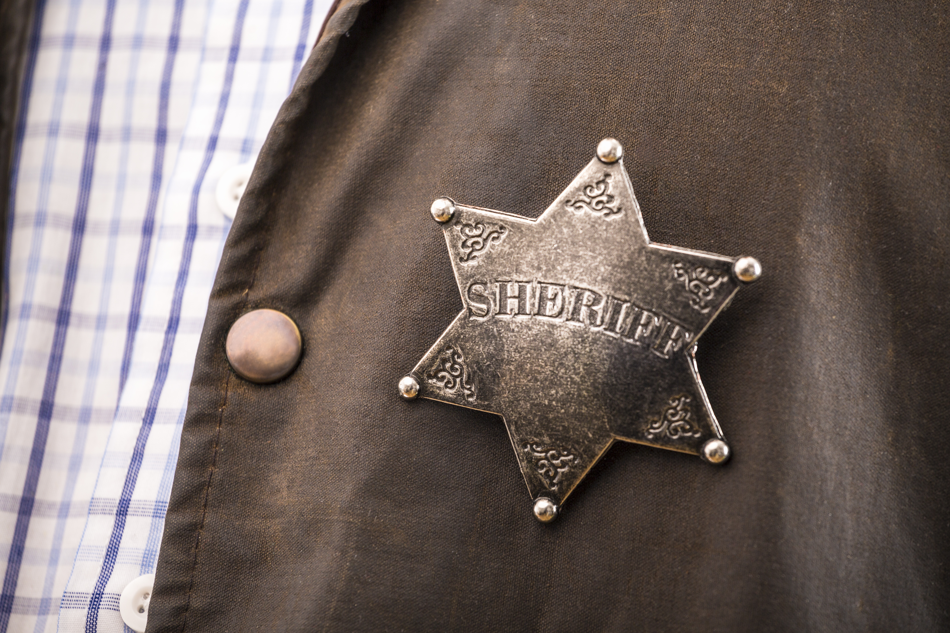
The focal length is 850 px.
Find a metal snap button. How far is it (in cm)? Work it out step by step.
Pixel: (263, 345)
Edge pixels: (228, 361), (299, 330)
Apparent span = √((299 − 228)² + (361 − 330)²) = 77 px
Actual span ≈ 1.6 cm
Distance from the camera = focal length × actual span / apparent span = 850 × 1.6 / 77 = 17.7 cm
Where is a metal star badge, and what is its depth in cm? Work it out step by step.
Pixel: (579, 329)
Edge pixels: (527, 218), (624, 440)
Apparent span = √((624 − 527)² + (440 − 218)²) = 242 px
Actual span ≈ 4.5 cm
Distance from the camera = focal length × actual span / apparent span = 850 × 4.5 / 242 = 15.8 cm
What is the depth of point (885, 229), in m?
0.164
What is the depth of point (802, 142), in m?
0.165
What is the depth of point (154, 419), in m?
0.204
